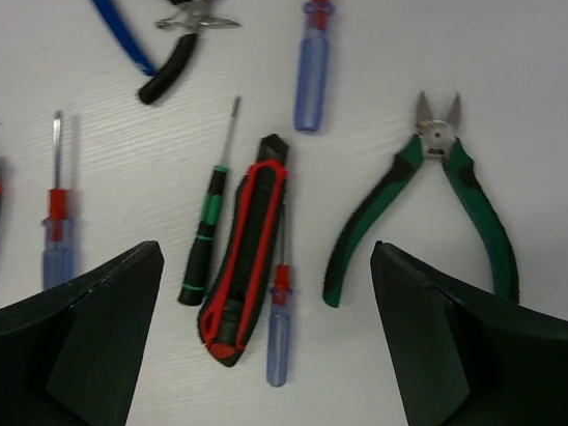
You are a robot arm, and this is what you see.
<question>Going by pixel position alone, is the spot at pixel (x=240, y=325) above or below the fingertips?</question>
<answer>Below.</answer>
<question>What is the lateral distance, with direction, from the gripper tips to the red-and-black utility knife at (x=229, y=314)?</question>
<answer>2.3 cm left.</answer>
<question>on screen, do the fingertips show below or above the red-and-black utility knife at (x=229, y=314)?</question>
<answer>Above.</answer>
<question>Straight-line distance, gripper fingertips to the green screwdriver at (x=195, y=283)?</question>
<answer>14.1 cm.</answer>
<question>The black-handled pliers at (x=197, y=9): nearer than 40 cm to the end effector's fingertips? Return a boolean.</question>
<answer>True</answer>
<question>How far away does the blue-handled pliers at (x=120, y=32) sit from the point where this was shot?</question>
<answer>27.7 cm.</answer>
